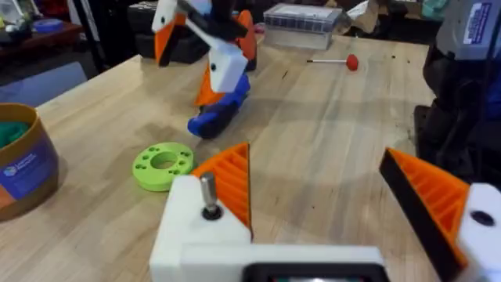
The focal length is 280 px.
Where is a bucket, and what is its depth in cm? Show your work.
Location: (28, 156)
Edges: (29, 106), (29, 210)
Apparent size = 210 - 106 = 104 px
Physical size ~ 13.6 cm
Distance = focal length * physical size / apparent size = 280 * 13.6 / 104 = 36.6 cm
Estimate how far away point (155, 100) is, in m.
0.583
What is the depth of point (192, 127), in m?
0.463
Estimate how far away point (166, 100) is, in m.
0.583
